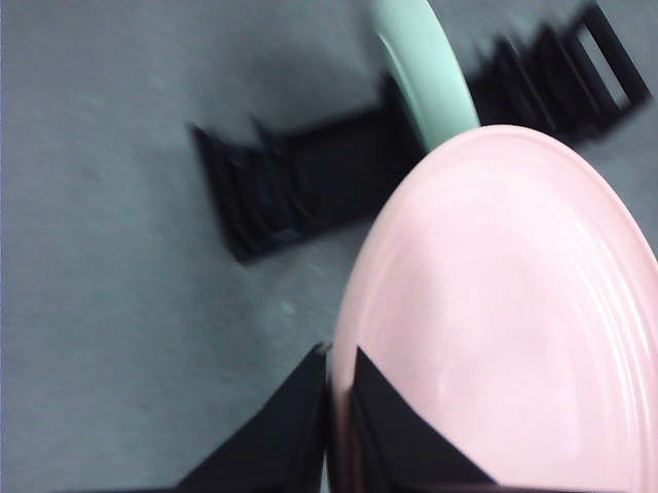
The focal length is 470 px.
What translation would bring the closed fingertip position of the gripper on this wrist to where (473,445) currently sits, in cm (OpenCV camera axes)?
(3.9, 2.8, 1.3)

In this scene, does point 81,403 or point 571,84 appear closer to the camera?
point 81,403

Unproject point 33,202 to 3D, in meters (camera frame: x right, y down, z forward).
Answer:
(-0.312, -0.046, 0.483)

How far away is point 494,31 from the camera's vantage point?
53.4cm

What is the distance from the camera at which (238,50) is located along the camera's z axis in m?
0.529

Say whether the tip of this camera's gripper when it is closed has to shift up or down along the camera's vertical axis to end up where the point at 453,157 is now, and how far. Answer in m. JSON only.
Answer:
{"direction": "up", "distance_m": 0.057}

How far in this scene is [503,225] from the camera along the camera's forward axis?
0.528ft

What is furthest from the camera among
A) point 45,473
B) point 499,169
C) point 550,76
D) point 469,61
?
point 469,61

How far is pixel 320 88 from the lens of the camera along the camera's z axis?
20.30 inches

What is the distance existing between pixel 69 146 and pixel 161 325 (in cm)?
22.2

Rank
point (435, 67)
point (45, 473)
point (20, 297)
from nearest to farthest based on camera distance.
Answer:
point (435, 67) → point (45, 473) → point (20, 297)

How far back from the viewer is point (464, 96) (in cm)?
30.1

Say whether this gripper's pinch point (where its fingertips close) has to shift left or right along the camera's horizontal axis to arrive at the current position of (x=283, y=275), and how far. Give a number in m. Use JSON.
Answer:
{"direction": "left", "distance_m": 0.054}

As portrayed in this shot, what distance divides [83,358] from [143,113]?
0.261 metres

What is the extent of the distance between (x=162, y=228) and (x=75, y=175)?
113mm

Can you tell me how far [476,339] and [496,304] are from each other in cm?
1.6

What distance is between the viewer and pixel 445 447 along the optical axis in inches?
3.01

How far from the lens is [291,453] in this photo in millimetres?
76

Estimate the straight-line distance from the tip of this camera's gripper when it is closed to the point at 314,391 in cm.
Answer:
2.8

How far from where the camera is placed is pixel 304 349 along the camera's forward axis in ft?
1.454

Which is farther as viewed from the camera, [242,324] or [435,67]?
[242,324]

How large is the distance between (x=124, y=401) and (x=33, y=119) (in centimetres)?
32.0

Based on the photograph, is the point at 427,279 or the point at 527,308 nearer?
the point at 427,279

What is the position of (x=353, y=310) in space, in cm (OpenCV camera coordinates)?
(0.3, 1.3, 9.9)

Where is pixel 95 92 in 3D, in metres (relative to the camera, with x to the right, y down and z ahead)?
(-0.266, -0.170, 0.516)

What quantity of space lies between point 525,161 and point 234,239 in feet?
1.046

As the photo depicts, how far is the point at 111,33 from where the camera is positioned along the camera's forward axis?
53.6 cm
